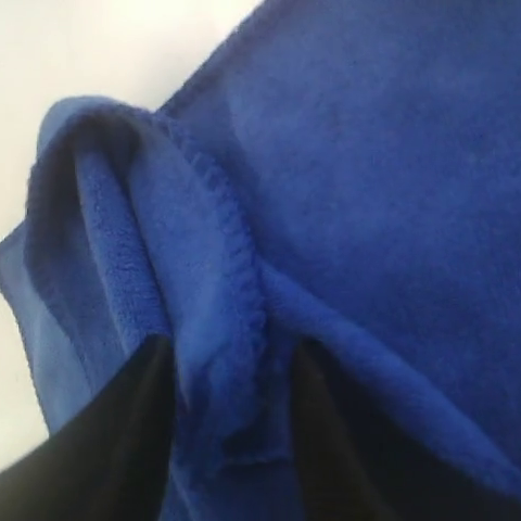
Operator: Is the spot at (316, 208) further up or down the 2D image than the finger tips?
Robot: Up.
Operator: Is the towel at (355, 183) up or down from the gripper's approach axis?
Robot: Up.
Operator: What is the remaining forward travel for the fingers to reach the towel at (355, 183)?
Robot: Approximately 7 mm.
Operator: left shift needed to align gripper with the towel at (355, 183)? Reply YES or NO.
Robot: NO
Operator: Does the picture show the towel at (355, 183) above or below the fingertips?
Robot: Above.
